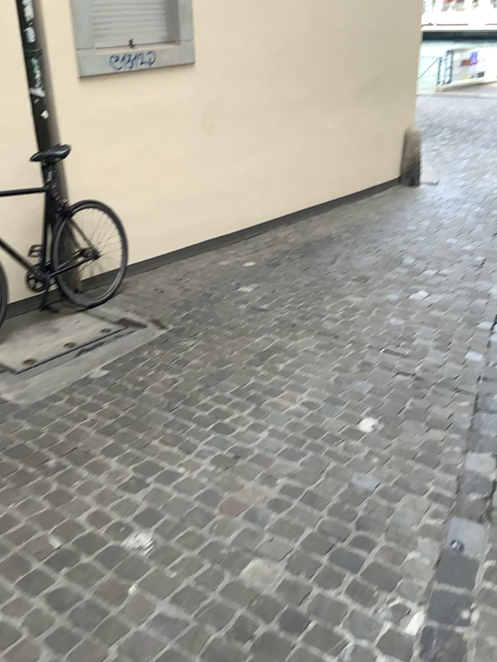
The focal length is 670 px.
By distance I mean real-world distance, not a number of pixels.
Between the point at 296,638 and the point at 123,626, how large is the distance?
1.57 feet

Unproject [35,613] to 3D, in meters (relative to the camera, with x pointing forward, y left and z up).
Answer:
(1.91, 0.60, -0.80)

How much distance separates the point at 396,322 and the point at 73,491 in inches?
94.3

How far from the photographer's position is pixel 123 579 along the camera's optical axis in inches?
80.4

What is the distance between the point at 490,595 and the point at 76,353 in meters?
2.43

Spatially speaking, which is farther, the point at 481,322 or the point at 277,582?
the point at 481,322

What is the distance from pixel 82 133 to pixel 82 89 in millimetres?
268

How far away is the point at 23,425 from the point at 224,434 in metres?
0.89

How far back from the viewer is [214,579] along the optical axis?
2047 mm

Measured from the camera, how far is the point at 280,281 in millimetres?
4786

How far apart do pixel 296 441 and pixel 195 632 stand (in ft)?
3.54

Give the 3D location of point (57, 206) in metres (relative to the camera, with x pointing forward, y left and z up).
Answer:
(3.91, 1.14, 0.74)

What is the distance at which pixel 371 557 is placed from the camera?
7.10 feet

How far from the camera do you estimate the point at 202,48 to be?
15.9ft

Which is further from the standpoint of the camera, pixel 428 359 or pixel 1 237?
pixel 1 237

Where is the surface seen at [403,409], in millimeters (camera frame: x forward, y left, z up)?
(3096, -709, -362)

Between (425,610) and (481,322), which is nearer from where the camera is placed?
(425,610)

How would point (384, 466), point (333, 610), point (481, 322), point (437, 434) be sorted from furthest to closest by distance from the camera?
1. point (481, 322)
2. point (437, 434)
3. point (384, 466)
4. point (333, 610)

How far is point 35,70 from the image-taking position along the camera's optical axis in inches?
150

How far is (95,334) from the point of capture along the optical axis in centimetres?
390

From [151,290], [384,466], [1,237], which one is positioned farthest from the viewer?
[151,290]

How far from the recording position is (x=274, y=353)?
3.66m

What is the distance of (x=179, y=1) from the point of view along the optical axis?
182 inches
